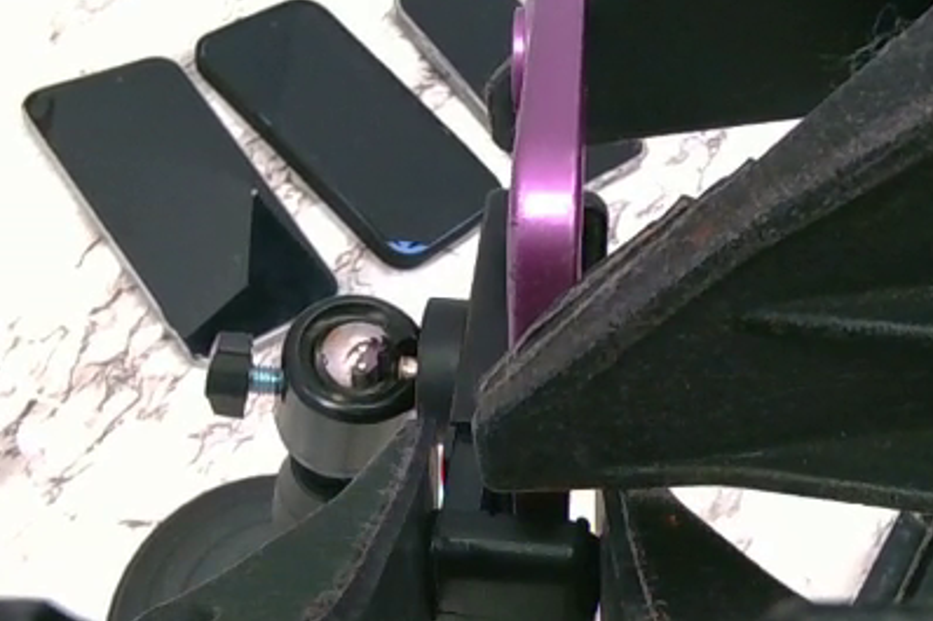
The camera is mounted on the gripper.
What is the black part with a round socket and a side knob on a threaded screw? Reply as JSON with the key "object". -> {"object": "ball-joint mount"}
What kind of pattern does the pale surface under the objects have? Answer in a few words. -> Marble-like veining
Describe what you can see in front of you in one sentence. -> Your black gripper fingers are around a purple-edged item clamped in a black holder with a ball joint and round base, with several dark-screened phones lying on a marble-patterned surface.
